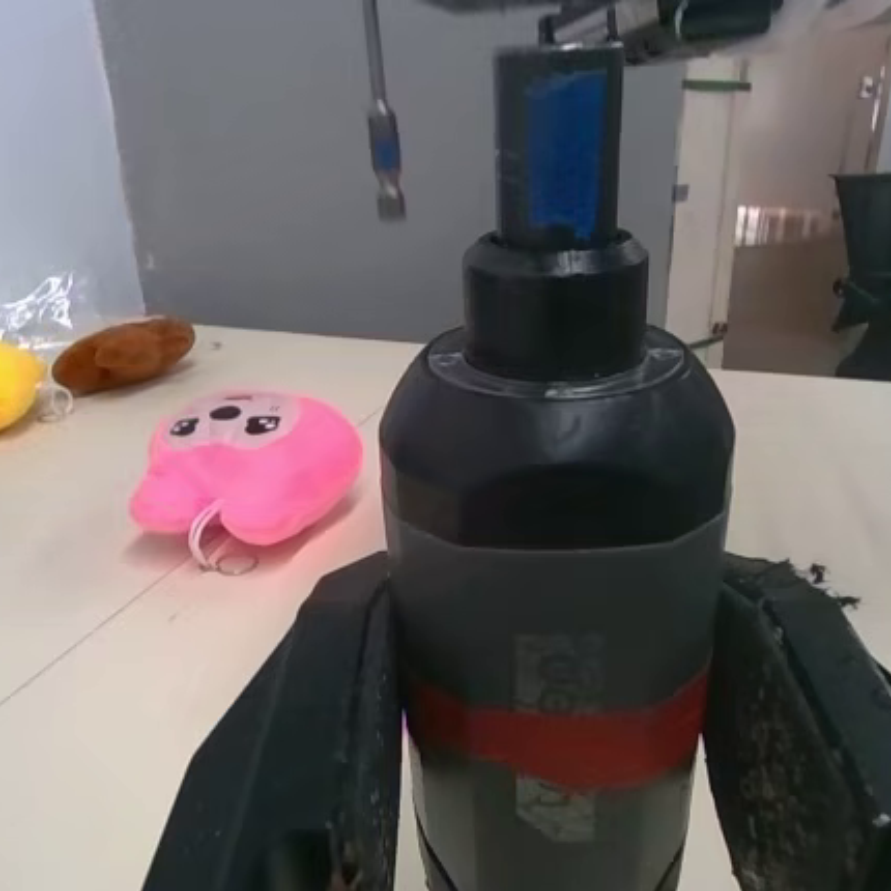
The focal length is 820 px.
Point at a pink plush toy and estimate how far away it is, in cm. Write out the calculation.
Pixel: (251, 461)
Edges: (133, 495), (359, 442)
Apparent size = sqrt((359 - 133)^2 + (495 - 442)^2) = 232 px
Real size: about 9.7 cm
Distance = focal length * real size / apparent size = 820 * 9.7 / 232 = 34.3 cm
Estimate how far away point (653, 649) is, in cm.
7.3
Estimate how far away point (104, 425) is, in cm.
50.2
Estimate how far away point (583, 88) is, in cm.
6.5
